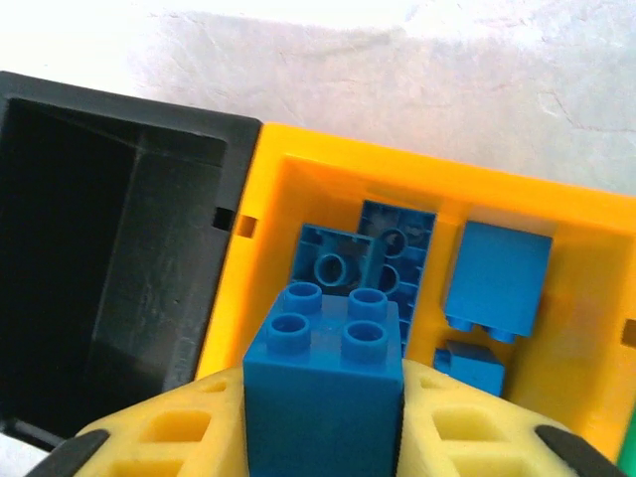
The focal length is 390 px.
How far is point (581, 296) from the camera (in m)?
0.12
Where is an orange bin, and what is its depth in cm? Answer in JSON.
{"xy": [586, 229], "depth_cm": 11.1}
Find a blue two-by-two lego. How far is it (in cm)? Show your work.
Position in the image: (323, 383)
Edges: (243, 379), (402, 379)
Size in pixels = 402 - 243 = 159 px
Real size ≈ 3.1 cm
Distance from the camera = focal length × real size / size in pixels = 390 × 3.1 / 159 = 7.6 cm
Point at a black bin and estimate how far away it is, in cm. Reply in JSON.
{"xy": [99, 248], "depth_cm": 22.2}
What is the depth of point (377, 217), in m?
0.17
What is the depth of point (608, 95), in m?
0.17
